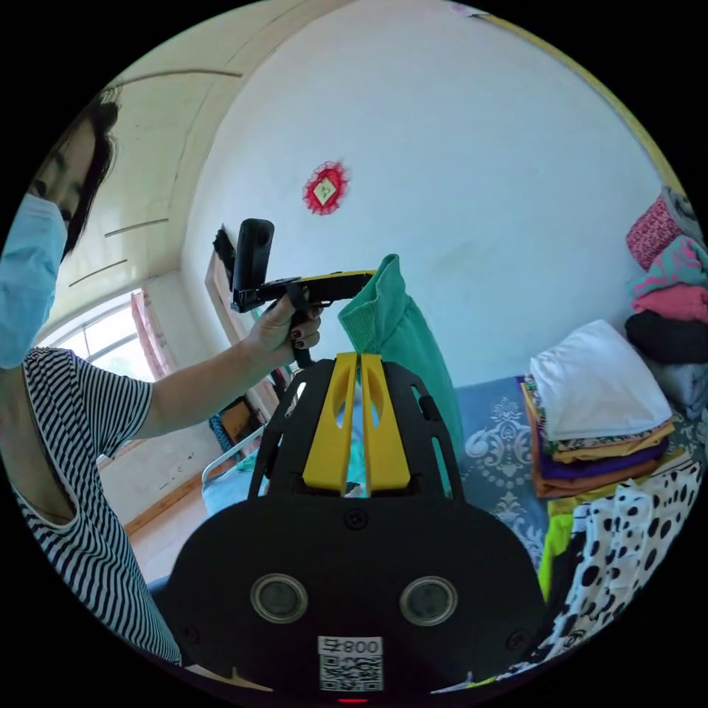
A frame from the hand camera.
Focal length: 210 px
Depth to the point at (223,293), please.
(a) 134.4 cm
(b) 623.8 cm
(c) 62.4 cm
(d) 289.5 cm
d

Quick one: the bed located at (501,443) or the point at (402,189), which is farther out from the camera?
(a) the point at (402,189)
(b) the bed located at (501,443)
a

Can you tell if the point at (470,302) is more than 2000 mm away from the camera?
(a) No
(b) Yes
a

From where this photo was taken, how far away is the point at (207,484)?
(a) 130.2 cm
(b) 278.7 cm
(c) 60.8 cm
a

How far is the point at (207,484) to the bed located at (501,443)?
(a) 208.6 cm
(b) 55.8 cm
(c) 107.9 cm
a

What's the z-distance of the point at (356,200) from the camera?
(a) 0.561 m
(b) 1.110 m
b

